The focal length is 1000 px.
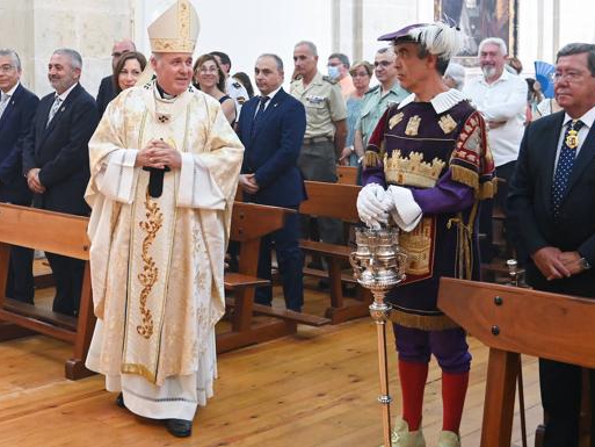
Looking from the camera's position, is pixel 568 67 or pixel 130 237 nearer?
pixel 568 67

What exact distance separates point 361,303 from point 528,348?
3567 mm

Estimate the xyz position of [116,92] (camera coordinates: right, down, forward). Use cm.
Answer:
(-116, -84, 645)

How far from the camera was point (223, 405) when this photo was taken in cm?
485

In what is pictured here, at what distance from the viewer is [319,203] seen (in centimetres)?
710

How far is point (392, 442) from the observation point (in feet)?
13.2

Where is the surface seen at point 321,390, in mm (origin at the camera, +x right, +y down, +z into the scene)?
(123, 845, 5073)

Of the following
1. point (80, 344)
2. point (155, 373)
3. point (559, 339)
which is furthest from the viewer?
point (80, 344)

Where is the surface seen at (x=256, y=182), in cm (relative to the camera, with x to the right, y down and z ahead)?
(-26, -26, 650)

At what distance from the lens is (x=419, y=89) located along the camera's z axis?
12.4 feet

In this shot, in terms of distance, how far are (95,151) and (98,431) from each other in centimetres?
126

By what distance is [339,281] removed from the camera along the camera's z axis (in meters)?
6.74

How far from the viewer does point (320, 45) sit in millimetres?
12387

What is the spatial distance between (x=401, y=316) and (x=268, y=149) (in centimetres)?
289

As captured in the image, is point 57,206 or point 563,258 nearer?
point 563,258

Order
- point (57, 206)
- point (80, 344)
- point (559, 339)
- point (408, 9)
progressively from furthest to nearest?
point (408, 9) → point (57, 206) → point (80, 344) → point (559, 339)

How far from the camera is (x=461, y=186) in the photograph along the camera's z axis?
12.2 ft

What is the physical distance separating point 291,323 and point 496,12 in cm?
1144

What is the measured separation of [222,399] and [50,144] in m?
2.33

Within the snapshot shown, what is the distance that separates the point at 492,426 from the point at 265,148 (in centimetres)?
351

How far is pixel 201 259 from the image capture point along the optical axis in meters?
4.59

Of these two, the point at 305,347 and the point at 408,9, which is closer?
the point at 305,347

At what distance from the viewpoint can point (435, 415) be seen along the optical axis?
15.3 feet
